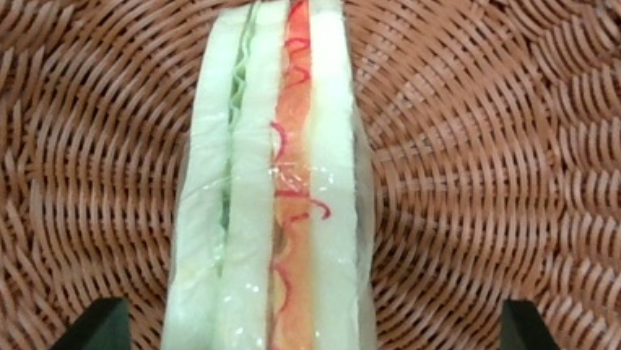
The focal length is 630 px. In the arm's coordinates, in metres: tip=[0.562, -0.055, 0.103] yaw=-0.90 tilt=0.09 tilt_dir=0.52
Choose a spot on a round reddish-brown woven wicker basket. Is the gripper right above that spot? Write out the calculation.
Round reddish-brown woven wicker basket: pixel (530, 98)
Spot straight below the gripper: (320, 309)
Error right in the image ≈ 0.080 m
Error up in the image ≈ 0.048 m
Image right, in the arm's axes = (cos(yaw), sin(yaw)) = (cos(-0.90), sin(-0.90)) = (0.622, -0.783)
Image up, in the arm's axes = (-sin(yaw), cos(yaw)) = (0.783, 0.622)
Move = error right × image right + error up × image up = 0.080 × (0.622, -0.783) + 0.048 × (0.783, 0.622) = (0.087, -0.033) m
New position = tip + move = (0.562, -0.055) + (0.087, -0.033) = (0.649, -0.088) m
Distance to move = √(0.087² + (-0.033)²) = 0.093 m
Lined up (within 0.02 m)? 0.093 ≥ 0.02, so no
